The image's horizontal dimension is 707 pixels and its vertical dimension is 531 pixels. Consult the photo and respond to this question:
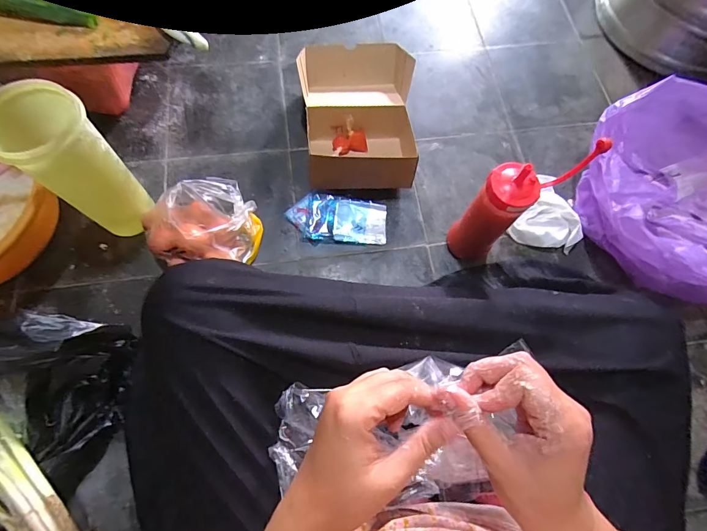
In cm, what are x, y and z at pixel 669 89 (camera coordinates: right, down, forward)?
(45.8, -25.5, 54.4)

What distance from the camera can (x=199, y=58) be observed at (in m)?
0.690

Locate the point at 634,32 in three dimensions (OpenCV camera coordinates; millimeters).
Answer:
(548, -455, 733)

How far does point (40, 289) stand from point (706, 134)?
98.6 cm

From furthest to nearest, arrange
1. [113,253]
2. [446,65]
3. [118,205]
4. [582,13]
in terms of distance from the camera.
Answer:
[582,13], [446,65], [113,253], [118,205]

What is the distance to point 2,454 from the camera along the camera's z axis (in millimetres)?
393

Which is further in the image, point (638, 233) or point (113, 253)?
point (113, 253)

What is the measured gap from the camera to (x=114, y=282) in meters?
0.540

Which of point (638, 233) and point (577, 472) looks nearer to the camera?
point (577, 472)

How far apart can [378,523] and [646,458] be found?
0.893 ft

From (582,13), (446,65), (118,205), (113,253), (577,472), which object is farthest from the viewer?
(582,13)

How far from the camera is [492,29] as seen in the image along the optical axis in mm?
769

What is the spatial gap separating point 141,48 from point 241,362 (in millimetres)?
430

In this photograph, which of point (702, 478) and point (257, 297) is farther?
point (702, 478)

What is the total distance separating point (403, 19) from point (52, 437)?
2.894ft

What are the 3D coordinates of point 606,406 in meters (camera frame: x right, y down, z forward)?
(0.260, 0.145, 0.387)

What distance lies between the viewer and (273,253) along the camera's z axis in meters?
0.568

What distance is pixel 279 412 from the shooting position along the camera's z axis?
0.341 meters

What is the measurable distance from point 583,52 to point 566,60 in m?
0.042

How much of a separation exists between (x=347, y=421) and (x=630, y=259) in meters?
0.531

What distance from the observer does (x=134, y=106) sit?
0.633 metres

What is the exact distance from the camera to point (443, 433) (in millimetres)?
242

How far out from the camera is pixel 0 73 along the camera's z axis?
0.503m
